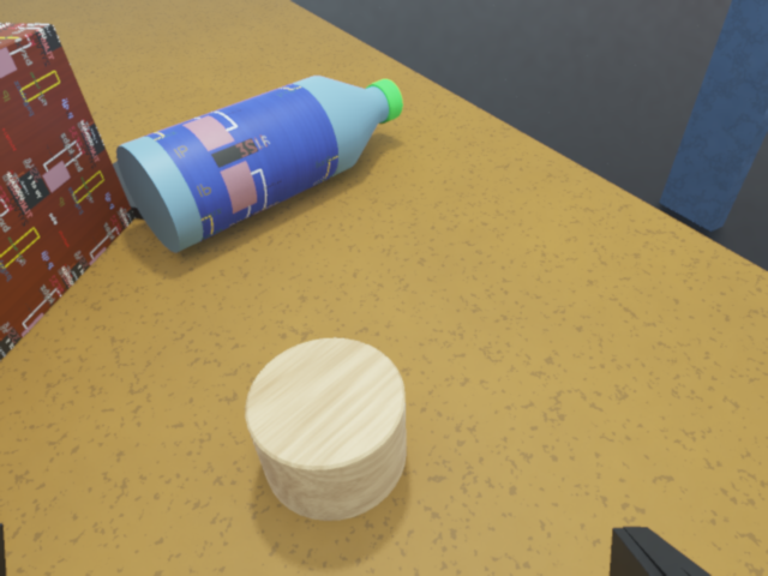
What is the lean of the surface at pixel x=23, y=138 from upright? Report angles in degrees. 0
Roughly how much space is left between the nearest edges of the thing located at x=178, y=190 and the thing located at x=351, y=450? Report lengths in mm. 124
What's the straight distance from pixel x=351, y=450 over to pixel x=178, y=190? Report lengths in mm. 183
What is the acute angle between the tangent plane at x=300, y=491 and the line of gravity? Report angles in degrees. 0
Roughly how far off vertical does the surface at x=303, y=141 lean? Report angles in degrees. 24
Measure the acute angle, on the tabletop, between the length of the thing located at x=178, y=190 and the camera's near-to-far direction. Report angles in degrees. 48
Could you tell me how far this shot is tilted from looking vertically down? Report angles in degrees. 48
